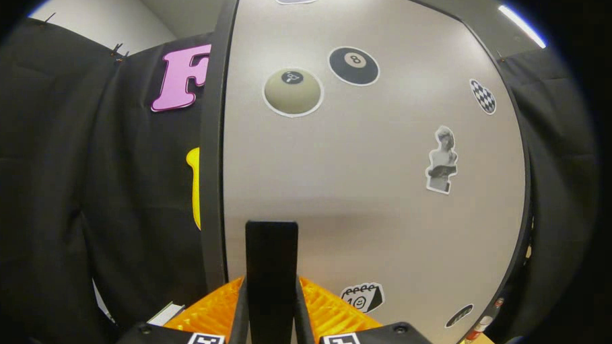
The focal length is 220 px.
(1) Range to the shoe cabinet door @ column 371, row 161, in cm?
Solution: 15.2cm.
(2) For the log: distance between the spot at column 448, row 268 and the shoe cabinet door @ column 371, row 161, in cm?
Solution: 14.1cm.
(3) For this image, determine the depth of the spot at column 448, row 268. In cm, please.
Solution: 15.7cm.
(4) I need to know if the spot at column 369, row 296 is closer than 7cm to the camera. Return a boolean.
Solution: False
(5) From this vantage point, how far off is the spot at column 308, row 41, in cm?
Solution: 15.4cm.
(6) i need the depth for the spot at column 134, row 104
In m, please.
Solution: 0.548m.
